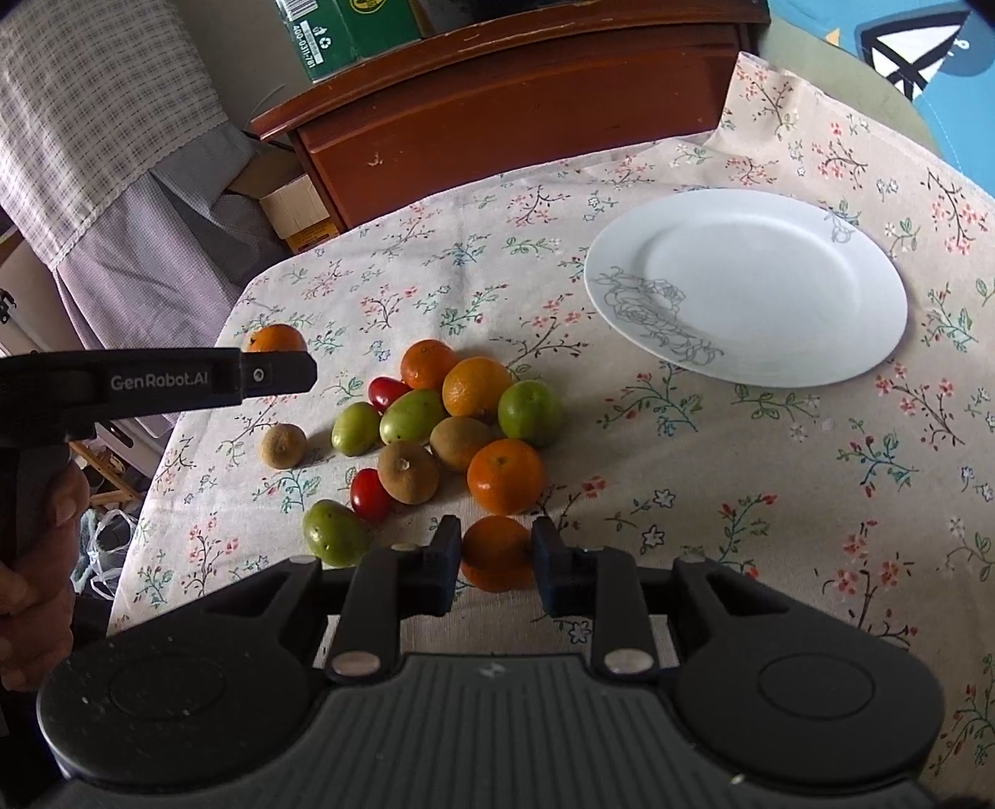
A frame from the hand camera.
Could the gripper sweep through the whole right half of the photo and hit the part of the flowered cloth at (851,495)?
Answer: Yes.
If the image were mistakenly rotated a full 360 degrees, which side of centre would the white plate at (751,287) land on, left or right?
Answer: Right.
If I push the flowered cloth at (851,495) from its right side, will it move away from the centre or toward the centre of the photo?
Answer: Toward the centre.
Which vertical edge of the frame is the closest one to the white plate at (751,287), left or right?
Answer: Right.
